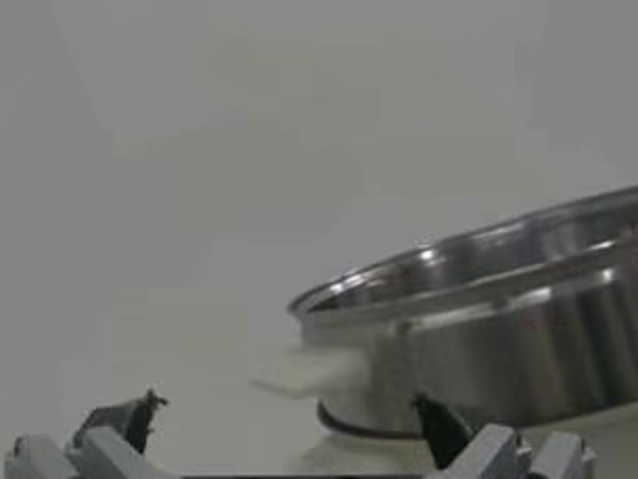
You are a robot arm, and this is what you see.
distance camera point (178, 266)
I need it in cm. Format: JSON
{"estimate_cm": 71.2}
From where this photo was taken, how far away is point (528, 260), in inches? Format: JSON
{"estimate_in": 22.1}
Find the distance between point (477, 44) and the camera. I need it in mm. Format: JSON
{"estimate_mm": 836}
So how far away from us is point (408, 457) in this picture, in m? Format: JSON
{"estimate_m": 0.359}
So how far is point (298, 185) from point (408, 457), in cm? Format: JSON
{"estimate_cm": 43.8}
